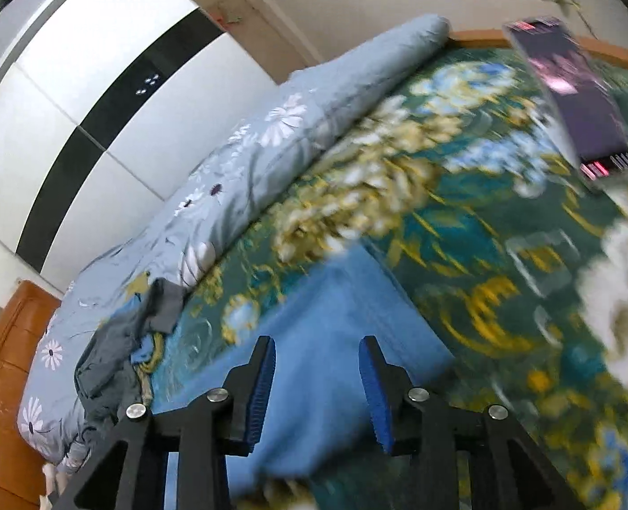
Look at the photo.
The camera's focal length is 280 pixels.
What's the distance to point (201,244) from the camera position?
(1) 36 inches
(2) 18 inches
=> (2)
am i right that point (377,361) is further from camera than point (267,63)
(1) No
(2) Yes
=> (1)
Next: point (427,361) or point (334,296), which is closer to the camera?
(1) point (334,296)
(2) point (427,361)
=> (2)
